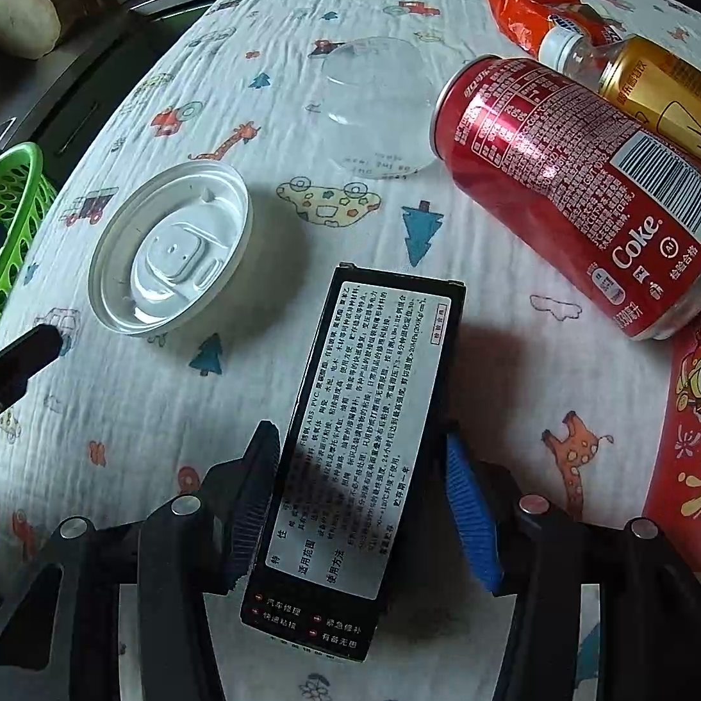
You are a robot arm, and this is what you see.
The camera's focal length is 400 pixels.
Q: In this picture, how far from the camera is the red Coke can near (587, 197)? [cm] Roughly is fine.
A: ~10cm.
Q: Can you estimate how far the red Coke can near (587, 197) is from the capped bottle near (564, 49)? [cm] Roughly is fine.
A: ~12cm.
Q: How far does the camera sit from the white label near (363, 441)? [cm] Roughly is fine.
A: ~11cm.
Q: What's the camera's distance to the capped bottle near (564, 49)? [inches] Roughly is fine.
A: ~5in.
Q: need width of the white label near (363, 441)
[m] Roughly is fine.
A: ~0.04m.
